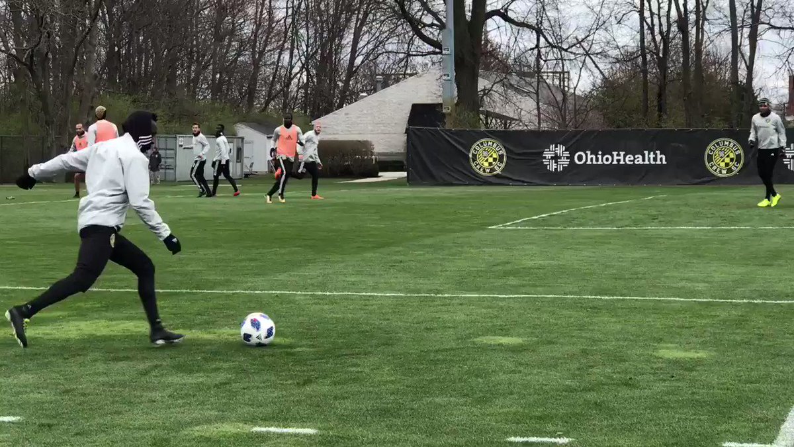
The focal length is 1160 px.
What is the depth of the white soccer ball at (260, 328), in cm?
757.0
